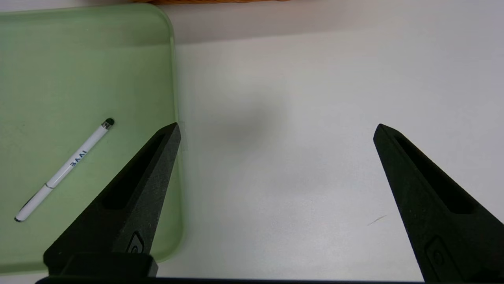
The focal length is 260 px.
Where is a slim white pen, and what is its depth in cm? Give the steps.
Position in the image: (65, 169)
Opposite edges: (16, 221), (112, 118)
Span in the image = √((112 − 16)² + (221 − 118)²) = 141 px
Real span ≈ 14.1 cm
Distance = focal length × real span ÷ span in the image = 260 × 14.1 ÷ 141 = 26.0 cm
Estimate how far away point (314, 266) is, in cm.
26.6
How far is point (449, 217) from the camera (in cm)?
6.9
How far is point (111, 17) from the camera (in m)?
0.280
